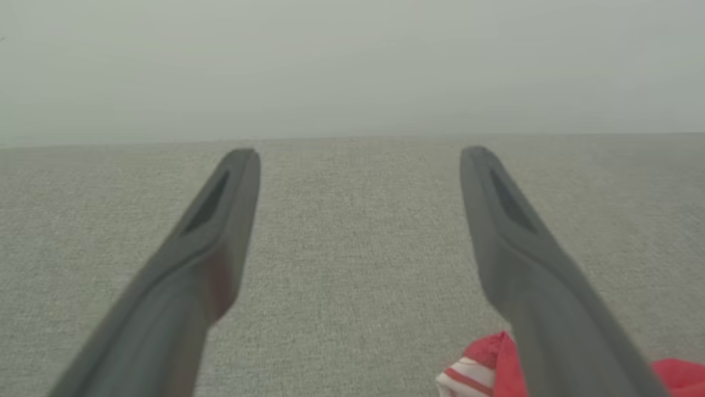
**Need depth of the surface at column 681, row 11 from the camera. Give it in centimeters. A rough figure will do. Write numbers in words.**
sixty-five centimetres

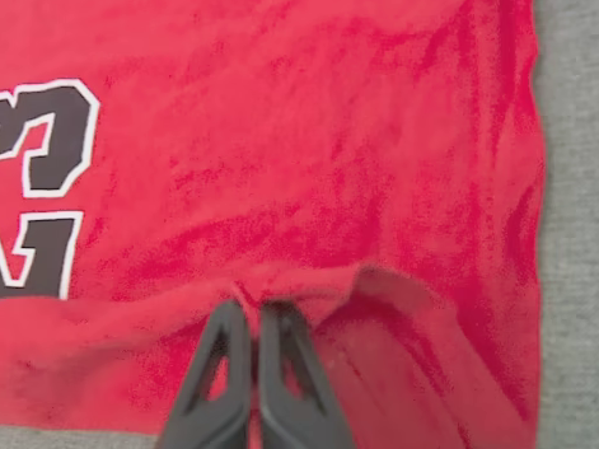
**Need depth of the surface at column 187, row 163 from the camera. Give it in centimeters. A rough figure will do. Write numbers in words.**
nineteen centimetres

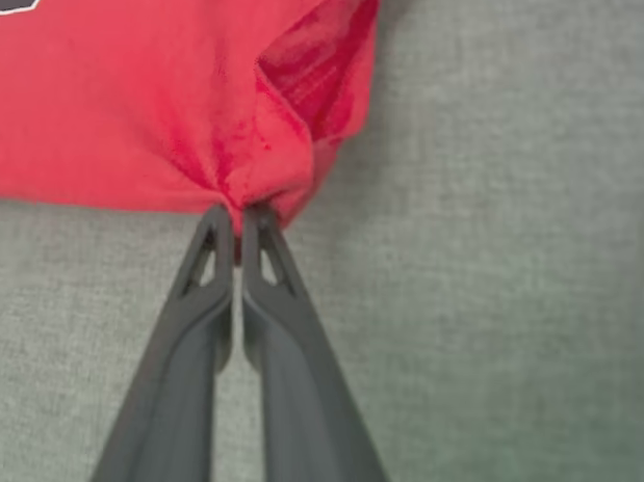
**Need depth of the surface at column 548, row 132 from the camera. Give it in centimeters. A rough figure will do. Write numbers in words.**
thirteen centimetres

